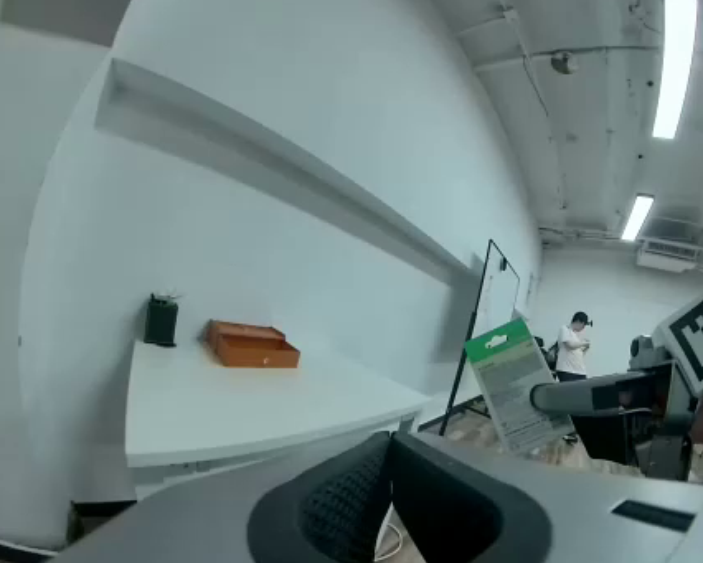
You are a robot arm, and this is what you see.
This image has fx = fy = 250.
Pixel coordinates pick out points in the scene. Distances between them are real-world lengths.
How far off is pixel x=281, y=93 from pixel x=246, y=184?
0.39 m.
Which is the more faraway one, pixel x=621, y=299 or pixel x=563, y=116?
Pixel x=621, y=299.
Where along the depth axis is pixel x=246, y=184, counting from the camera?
1.03 m.
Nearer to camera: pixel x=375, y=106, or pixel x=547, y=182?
Pixel x=375, y=106.
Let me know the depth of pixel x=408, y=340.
1.95 m.
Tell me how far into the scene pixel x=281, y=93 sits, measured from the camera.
0.88 m.
